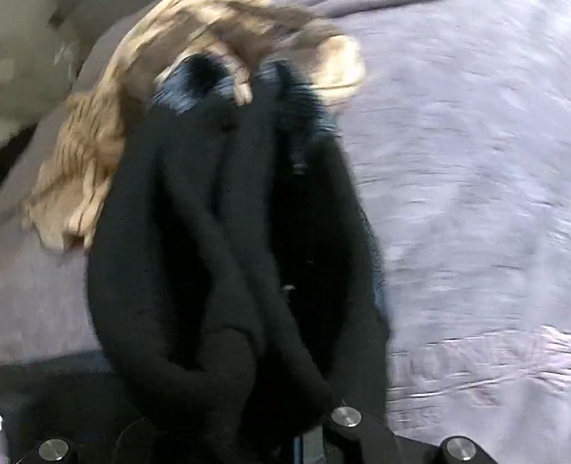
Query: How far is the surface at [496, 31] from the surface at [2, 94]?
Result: 227.5 centimetres
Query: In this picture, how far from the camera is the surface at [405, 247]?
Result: 29.3 centimetres
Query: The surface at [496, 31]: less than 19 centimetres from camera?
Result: No
